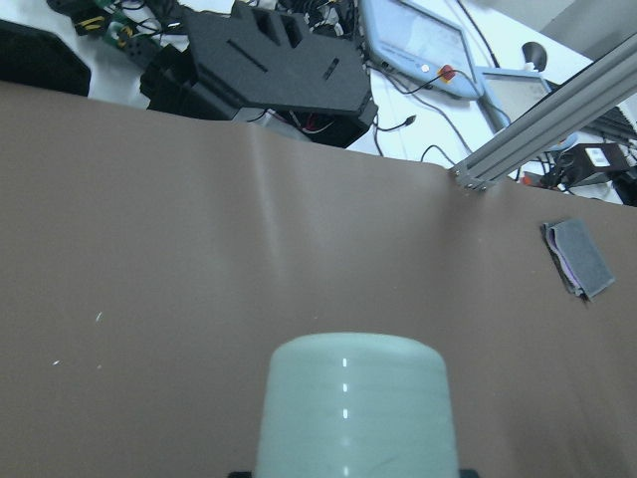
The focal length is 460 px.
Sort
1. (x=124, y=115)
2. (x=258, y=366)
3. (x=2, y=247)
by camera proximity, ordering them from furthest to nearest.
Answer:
1. (x=124, y=115)
2. (x=258, y=366)
3. (x=2, y=247)

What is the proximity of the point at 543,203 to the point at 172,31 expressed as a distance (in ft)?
2.075

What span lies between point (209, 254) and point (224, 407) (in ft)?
0.434

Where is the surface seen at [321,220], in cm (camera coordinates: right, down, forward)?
(0.3, -2.3, 50.4)

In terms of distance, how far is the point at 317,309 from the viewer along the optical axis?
1.484 feet

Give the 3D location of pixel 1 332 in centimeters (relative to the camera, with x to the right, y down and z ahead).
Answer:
(-21.4, 6.1, 31.1)

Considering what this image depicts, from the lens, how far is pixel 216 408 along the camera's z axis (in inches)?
14.30

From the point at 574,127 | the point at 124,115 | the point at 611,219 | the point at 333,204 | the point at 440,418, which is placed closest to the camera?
the point at 440,418

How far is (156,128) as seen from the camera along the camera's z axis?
0.442 meters

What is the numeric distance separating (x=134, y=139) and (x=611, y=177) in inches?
46.79

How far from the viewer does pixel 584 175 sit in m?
1.068

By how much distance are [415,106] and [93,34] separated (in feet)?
1.867

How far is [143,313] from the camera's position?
365mm

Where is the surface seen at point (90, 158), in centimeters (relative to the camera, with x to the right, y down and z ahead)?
(-19.6, -7.1, 39.6)

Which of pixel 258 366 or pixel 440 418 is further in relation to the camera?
pixel 258 366

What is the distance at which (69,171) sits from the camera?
1.253 feet

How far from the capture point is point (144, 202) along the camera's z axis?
0.406 meters

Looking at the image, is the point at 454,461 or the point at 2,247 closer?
the point at 454,461

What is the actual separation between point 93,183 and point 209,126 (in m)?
0.134

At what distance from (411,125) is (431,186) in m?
0.267

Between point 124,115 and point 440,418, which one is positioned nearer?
point 440,418

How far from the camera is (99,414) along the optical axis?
320 mm

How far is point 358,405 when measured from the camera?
105mm
